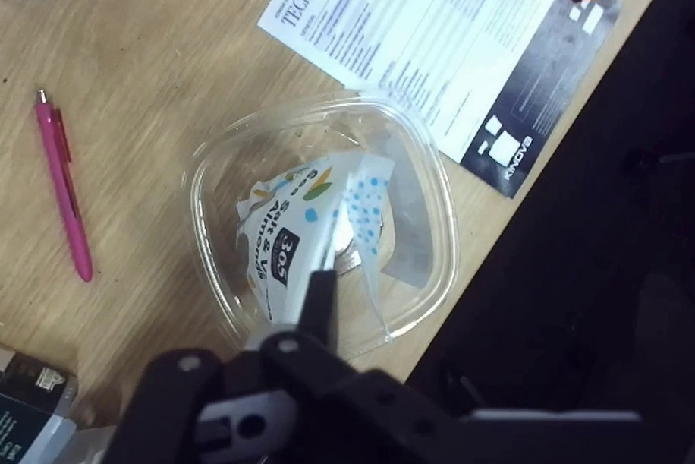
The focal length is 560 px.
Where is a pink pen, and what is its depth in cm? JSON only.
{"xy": [50, 115], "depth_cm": 38.3}
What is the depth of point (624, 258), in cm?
159.6
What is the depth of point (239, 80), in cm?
42.6
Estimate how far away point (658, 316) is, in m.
0.151
